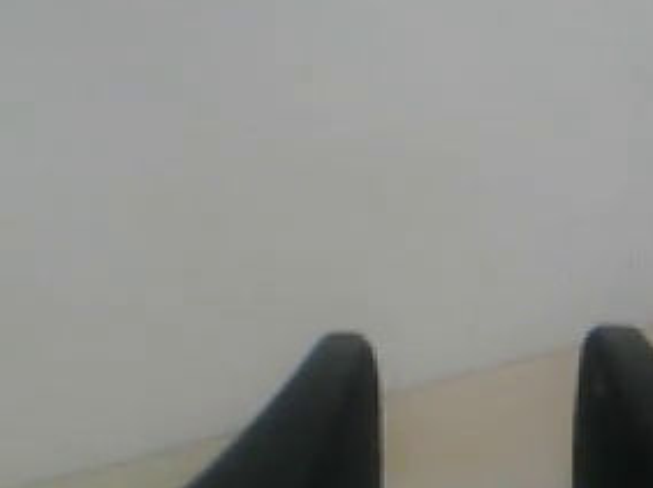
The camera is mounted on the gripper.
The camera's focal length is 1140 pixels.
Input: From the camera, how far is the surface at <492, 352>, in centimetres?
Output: It's 70.7 centimetres away.
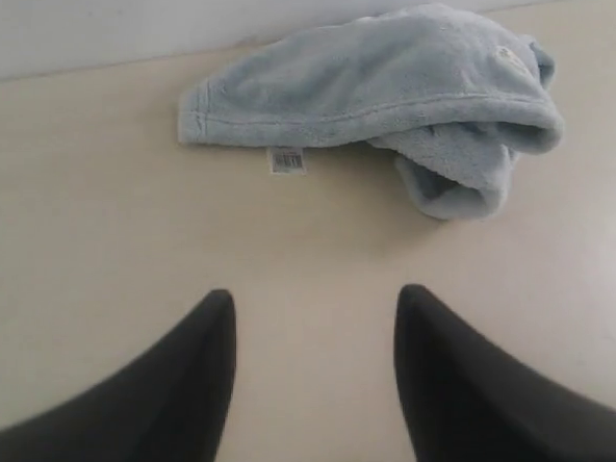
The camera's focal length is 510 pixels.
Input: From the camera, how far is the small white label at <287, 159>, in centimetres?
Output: It's 39.5 centimetres away.
